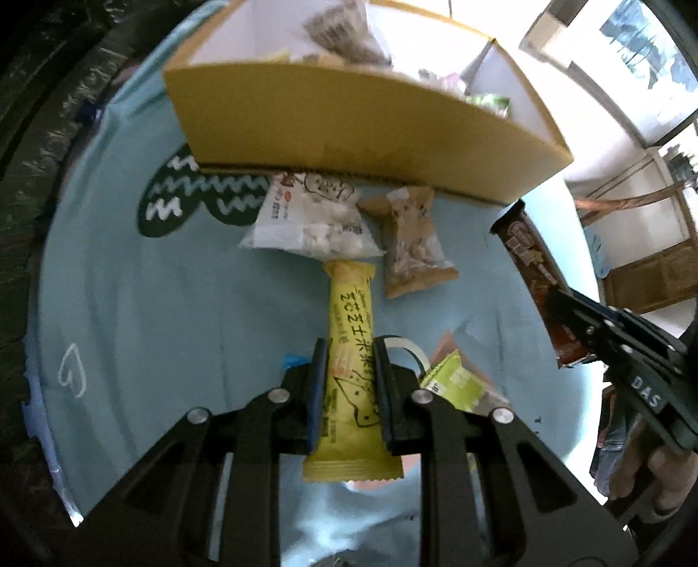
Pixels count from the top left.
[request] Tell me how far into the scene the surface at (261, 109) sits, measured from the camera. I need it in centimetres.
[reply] I'd say 14.7cm.
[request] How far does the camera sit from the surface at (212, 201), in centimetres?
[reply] It's about 20.9cm away.
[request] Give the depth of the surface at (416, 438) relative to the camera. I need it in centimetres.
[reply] The depth is 6.7cm.
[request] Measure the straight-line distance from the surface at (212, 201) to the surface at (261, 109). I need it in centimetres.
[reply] I get 9.8cm.
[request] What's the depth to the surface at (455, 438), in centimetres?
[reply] Around 5.9cm.
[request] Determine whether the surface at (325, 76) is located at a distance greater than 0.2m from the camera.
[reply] No
